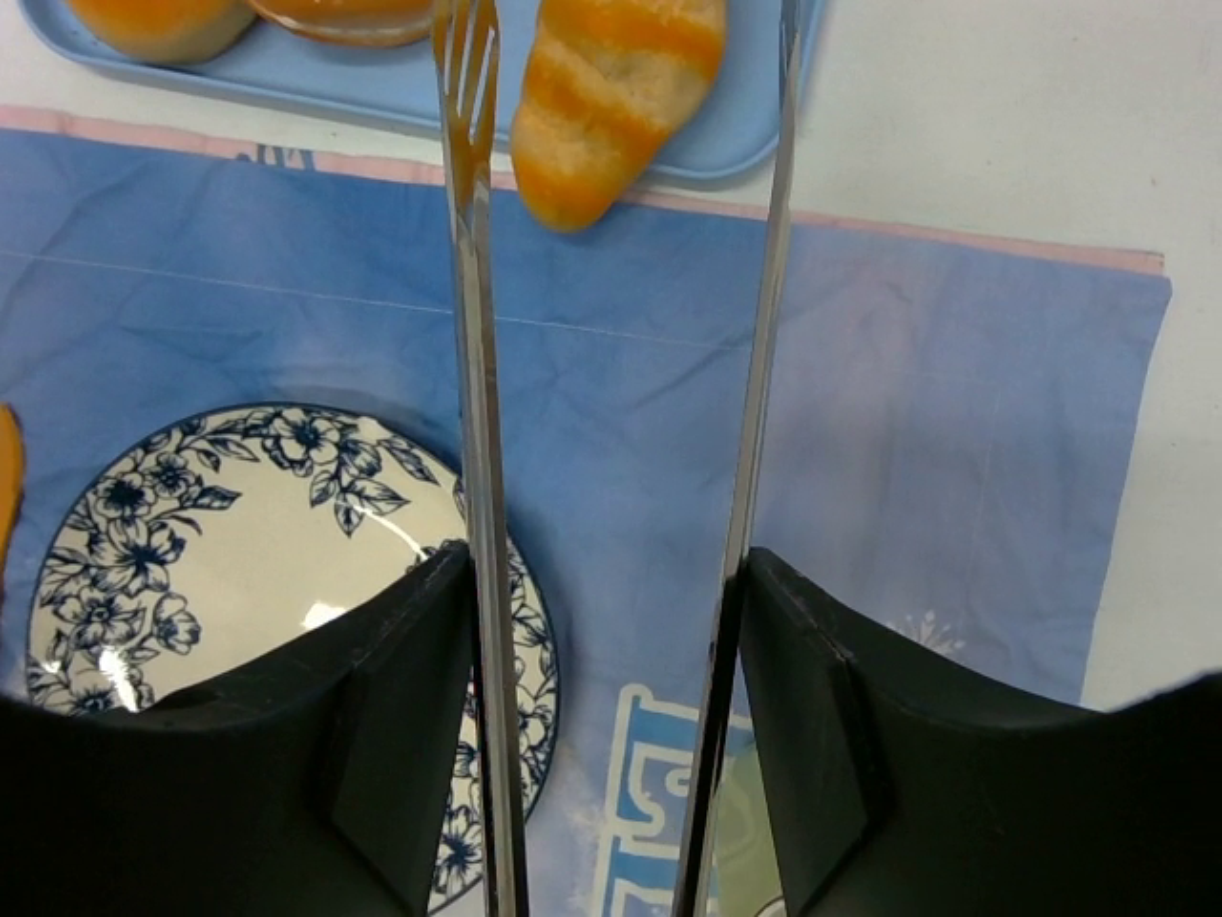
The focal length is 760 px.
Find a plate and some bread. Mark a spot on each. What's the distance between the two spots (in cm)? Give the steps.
Plate: at (252, 520), depth ≈ 30.2 cm
Bread: at (621, 71), depth ≈ 23.5 cm
Difference in the image plane ≈ 20.8 cm
Depth difference = 30.2 - 23.5 = 6.7 cm
Straight-line distance = sqrt(difference in the image plane^2 + depth difference^2) = sqrt(20.8^2 + 6.7^2) = 21.9 cm
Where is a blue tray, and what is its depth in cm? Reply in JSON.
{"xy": [273, 67], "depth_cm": 29.1}
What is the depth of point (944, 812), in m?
0.054
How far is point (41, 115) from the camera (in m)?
0.301
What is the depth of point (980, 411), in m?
0.280
